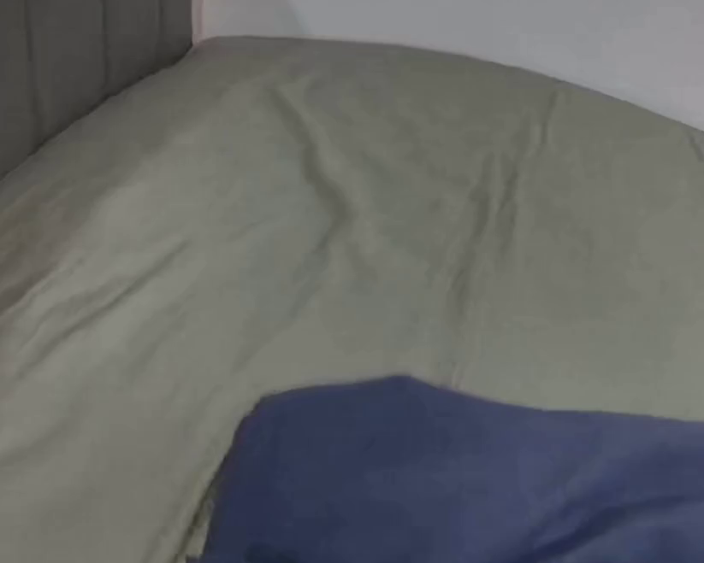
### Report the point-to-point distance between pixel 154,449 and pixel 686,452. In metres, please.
roughly 0.312m

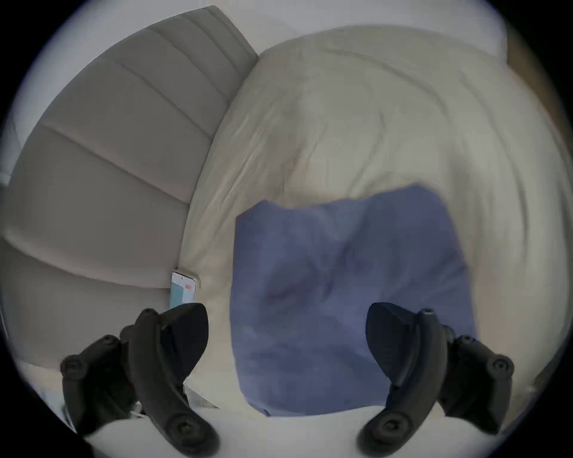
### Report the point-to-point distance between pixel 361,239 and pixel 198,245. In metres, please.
roughly 0.239m

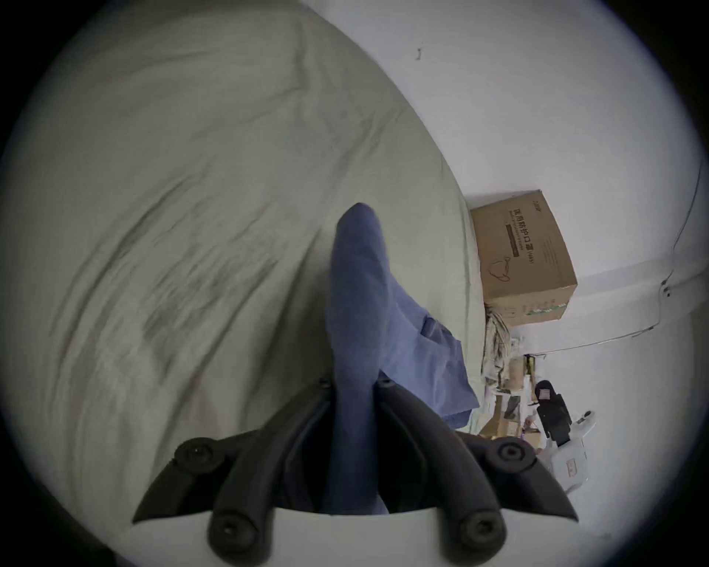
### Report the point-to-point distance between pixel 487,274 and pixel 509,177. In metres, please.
roughly 0.562m

